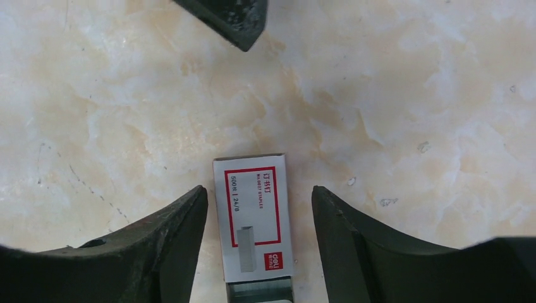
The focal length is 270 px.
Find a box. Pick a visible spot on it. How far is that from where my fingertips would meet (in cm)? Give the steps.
Where the fingertips would meet: at (260, 191), depth ≈ 14.9 cm
Box: at (250, 177), depth ≈ 14.5 cm
Forward = object depth - fingertip depth = 14.5 - 14.9 = -0.4 cm
Right of the fingertips ≈ -0.5 cm
Down from the fingertips ≈ -0.8 cm
Straight-line distance = sqrt(forward^2 + right^2 + down^2) = sqrt((-0.4)^2 + (-0.5)^2 + (-0.8)^2) = 1.0 cm
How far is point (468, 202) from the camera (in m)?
0.163
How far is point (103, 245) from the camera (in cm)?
7.0
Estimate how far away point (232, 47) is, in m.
0.151
